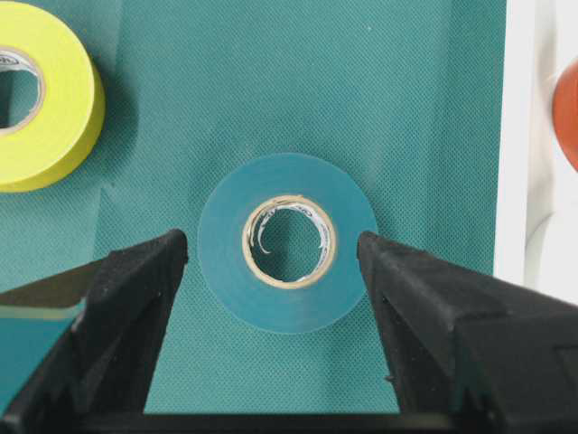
- Please tell me the depth of the teal roll near (287,299) as seen from the camera. Answer in a sentence.
- Along the camera's viewing axis, the teal roll near (287,299) is 227 millimetres out.
- Checking: how far is pixel (331,89) from my camera right now? Answer in a sentence.
- Pixel (331,89) has a depth from the camera of 257 millimetres.
- I need to know which of pixel (73,238) and pixel (490,408) is farther from the camera. Answer in a sentence.
- Looking at pixel (73,238) and pixel (490,408), the one further back is pixel (73,238).
- How far off is the yellow roll near (46,99) from whoever took this picture? Answer in a sentence.
- The picture puts the yellow roll near (46,99) at a depth of 228 millimetres.
- does the camera sit more than 400 millimetres from pixel (244,290)
- No.
- Check: pixel (224,241) nearer than 440 millimetres to camera?
- Yes.
